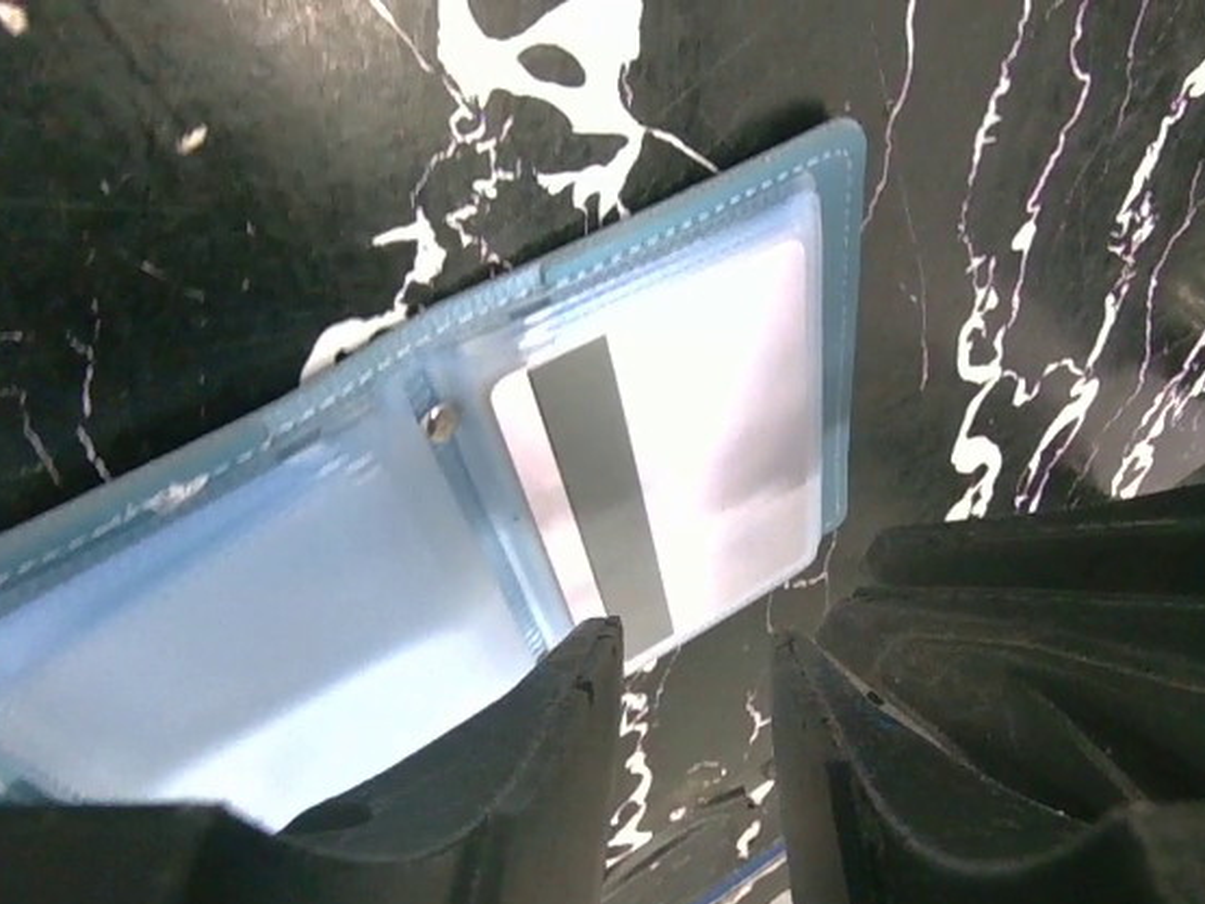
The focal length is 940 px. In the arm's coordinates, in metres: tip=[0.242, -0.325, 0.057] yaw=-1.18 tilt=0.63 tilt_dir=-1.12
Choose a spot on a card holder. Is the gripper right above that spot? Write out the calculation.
Card holder: pixel (564, 460)
Where the gripper would land: (589, 526)
Error right in the picture ≈ -0.002 m
Error up in the picture ≈ 0.016 m
Picture right, in the arm's axes = (cos(yaw), sin(yaw)) = (cos(-1.18), sin(-1.18)) = (0.381, -0.925)
Picture up, in the arm's axes = (-sin(yaw), cos(yaw)) = (0.925, 0.381)
Move = error right × picture right + error up × picture up = -0.002 × (0.381, -0.925) + 0.016 × (0.925, 0.381) = (0.014, 0.008) m
New position = tip + move = (0.242, -0.325) + (0.014, 0.008) = (0.256, -0.317) m
Length of the move = √(0.014² + 0.008²) = 0.016 m
Lined up (within 0.02 m)? 0.016 < 0.02, so yes
